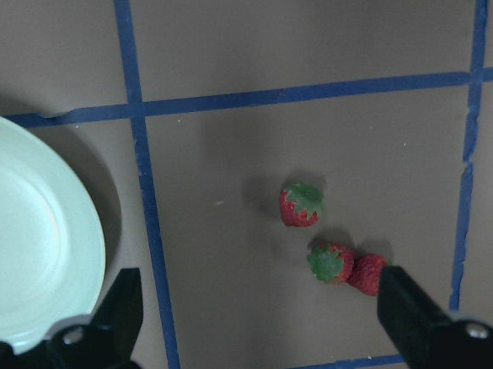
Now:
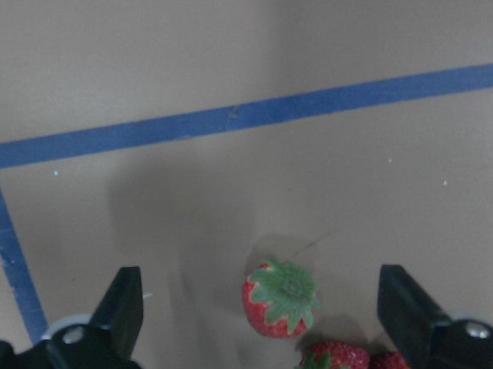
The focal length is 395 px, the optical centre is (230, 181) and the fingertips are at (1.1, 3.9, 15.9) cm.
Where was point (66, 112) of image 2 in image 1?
[189, 85]
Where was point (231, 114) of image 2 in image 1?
[280, 93]
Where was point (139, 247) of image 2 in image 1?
[220, 170]
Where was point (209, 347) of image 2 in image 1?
[253, 241]
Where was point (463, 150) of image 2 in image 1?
[416, 124]
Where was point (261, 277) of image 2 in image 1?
[292, 188]
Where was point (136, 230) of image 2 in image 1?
[220, 159]
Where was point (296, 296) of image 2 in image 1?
[312, 199]
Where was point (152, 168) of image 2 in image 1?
[233, 122]
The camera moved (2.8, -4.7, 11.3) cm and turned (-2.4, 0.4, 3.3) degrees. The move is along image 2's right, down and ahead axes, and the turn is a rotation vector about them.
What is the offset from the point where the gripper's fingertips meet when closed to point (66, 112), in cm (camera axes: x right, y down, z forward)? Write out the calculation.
Same point in image 1: (189, 85)
Lens distortion: small
Without the rotation = (189, 85) rotated by (2.4, -0.4, -3.3) degrees = (180, 70)
Shift in x = 180 − 66 = 114 px
Pixels from centre = 180 − 230 = -50 px
Depth = (focal length × move right − pixels from centre × move ahead) ÷ shift = (395 × 2.8 − (-50) × 11.3) ÷ 114 = (1106 − (-565)) ÷ 114 = 1671 ÷ 114 = 14.7 cm
Right of the camera = (x − centre x) × depth ÷ focal length = (66 − 230) × 14.7 ÷ 395 = -6.1 cm
Down from the camera = (y − centre y) × depth ÷ focal length = (112 − 181) × 14.7 ÷ 395 = -2.6 cm
From the fingertips = (right, down, depth) − fingertips = (-6.1, -2.6, 14.7) − (1.1, 3.9, 15.9) = (-7.2, -6.5, -1.2) cm
Between the fingers? no
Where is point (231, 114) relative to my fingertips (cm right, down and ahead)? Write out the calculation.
Same point in image 1: (280, 93)
Lens distortion: small
Without the rotation = (280, 93) rotated by (2.4, -0.4, -3.3) degrees = (272, 73)
Shift in x = 272 − 231 = 41 px
Pixels from centre = 272 − 230 = 42 px
Depth = (focal length × move right − pixels from centre × move ahead) ÷ shift = (395 × 2.8 − 42 × 11.3) ÷ 41 = (1106 − 474.6) ÷ 41 = 631.4 ÷ 41 = 15.4 cm
Right of the camera = (x − centre x) × depth ÷ focal length = (231 − 230) × 15.4 ÷ 395 = 0.0 cm
Down from the camera = (y − centre y) × depth ÷ focal length = (114 − 181) × 15.4 ÷ 395 = -2.6 cm
From the fingertips = (right, down, depth) − fingertips = (0.0, -2.6, 15.4) − (1.1, 3.9, 15.9) = (-1.1, -6.5, -0.5) cm
Between the fingers? no
